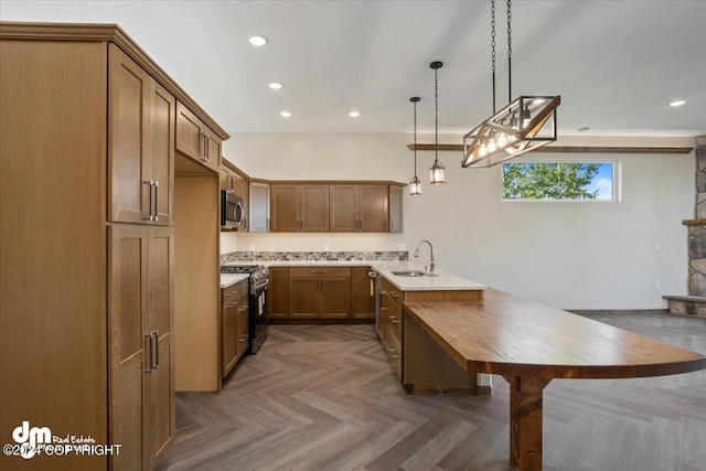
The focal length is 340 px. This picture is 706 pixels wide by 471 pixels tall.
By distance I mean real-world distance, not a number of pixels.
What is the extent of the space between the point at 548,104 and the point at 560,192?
4.82 m

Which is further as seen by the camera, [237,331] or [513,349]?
[237,331]

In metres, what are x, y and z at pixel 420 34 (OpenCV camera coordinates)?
(0.57, -1.68, 2.86)

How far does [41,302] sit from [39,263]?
163 millimetres

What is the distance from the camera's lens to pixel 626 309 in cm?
586

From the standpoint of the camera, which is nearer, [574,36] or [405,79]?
[574,36]

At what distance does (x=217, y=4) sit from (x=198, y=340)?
2.59 meters

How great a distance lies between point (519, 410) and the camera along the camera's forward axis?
71.1 inches

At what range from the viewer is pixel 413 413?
2580 millimetres

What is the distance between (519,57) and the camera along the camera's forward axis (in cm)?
326

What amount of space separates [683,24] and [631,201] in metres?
3.91

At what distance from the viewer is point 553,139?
189 centimetres

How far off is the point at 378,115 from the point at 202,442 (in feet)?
13.9

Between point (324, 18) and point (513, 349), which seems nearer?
point (513, 349)

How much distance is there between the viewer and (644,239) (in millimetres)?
5871

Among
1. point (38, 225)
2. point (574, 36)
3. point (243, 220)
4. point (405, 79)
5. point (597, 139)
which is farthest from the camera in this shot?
point (597, 139)

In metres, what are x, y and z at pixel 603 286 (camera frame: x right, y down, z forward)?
(4.29, 0.87, 5.84)

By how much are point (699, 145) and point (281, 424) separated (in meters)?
7.84

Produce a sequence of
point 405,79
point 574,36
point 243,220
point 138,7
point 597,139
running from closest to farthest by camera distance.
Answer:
point 138,7
point 574,36
point 405,79
point 243,220
point 597,139

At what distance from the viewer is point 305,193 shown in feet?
17.7

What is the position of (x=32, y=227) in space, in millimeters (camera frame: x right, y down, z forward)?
(-1303, -31, 1389)

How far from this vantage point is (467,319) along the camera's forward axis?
7.09 ft

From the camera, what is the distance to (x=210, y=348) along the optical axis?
2.84 metres
